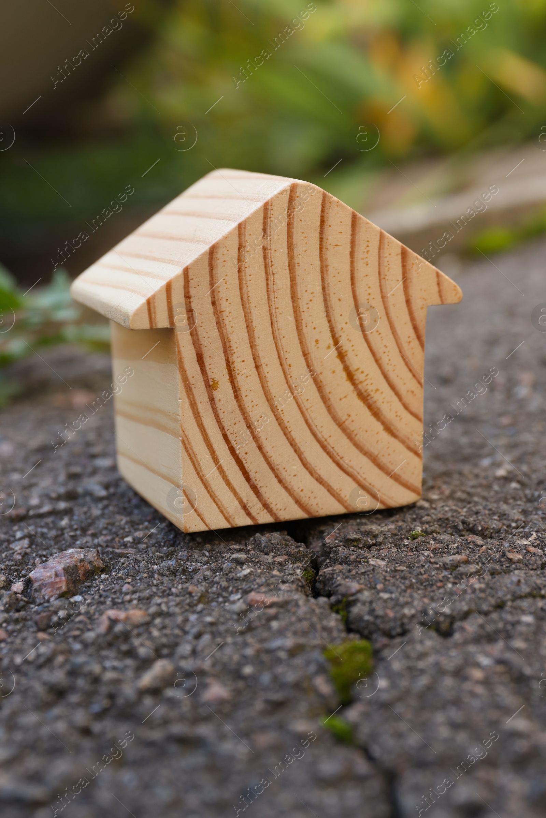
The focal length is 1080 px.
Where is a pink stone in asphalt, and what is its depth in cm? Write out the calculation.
Pixel: (66, 572)
Opposite edges: (34, 587), (99, 556)
Apparent size = sqrt((99 - 34)^2 + (587 - 556)^2) = 72 px
True size: about 1.2 cm
Depth = focal length * true size / apparent size = 1080 * 1.2 / 72 = 18.0 cm
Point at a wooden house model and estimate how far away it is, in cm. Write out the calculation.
Pixel: (265, 356)
Opposite edges: (196, 182), (331, 513)
Apparent size = sqrt((331 - 196)^2 + (513 - 182)^2) = 357 px
True size: about 6.2 cm
Depth = focal length * true size / apparent size = 1080 * 6.2 / 357 = 18.8 cm
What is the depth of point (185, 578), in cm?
17.8
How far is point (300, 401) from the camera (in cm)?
18.6
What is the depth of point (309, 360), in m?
0.186
